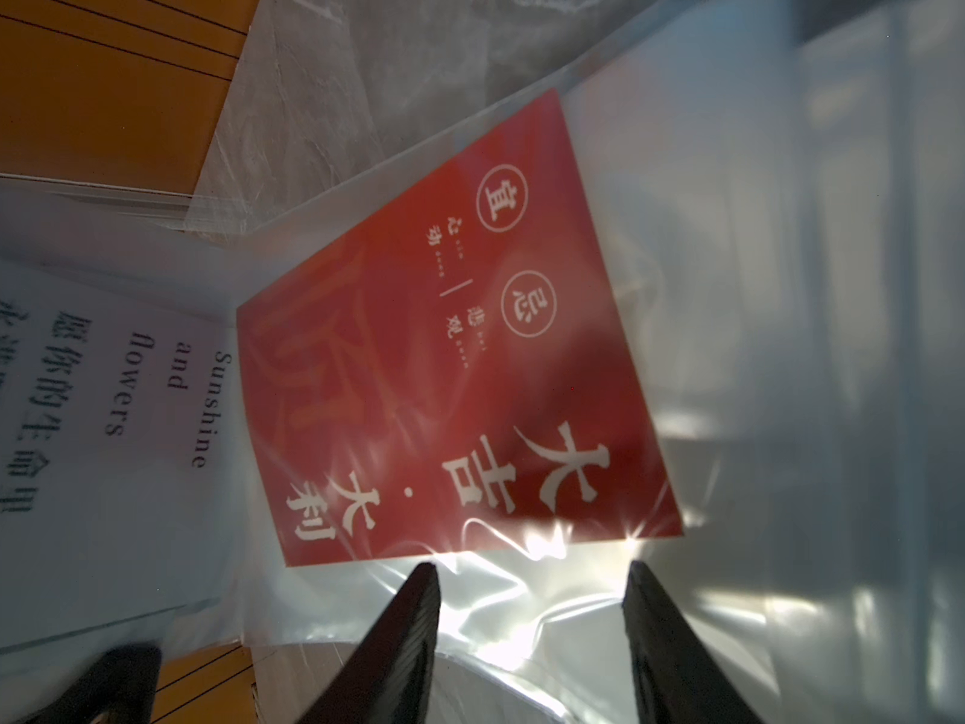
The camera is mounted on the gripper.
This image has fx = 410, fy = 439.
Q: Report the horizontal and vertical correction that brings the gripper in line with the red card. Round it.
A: 1 inch left and 1 inch up in the tool frame.
